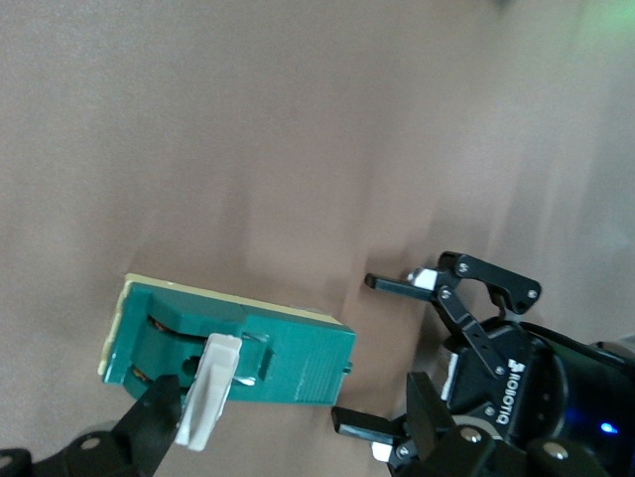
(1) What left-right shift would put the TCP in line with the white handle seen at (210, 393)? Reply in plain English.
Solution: The side-to-side move that centers the gripper on the white handle seen at (210, 393) is 2.9 centimetres left.
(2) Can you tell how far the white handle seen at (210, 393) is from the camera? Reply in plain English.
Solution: The depth of the white handle seen at (210, 393) is 14.0 centimetres.
